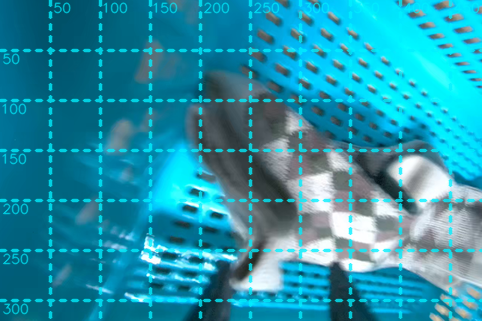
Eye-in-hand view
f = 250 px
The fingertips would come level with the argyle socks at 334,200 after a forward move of 4 centimeters.
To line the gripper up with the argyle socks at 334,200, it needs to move 3 centimeters right.
